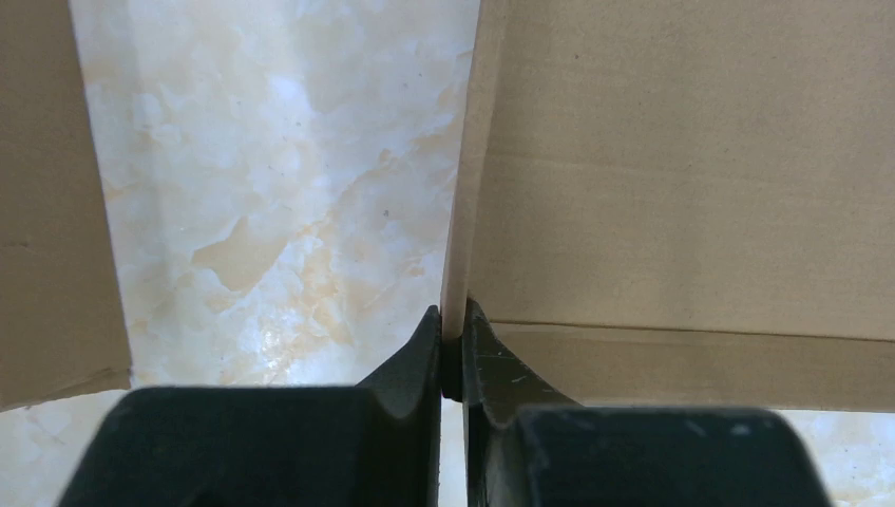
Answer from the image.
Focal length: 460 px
[INFO] the cardboard @ column 63, row 335 L/R of the jaws: left
[INFO] the plain brown corrugated paper box @ column 672, row 242 forward distance from tips along the tool axis: 1.9 cm
[INFO] the plain brown corrugated paper box @ column 672, row 242 left/right of gripper: right
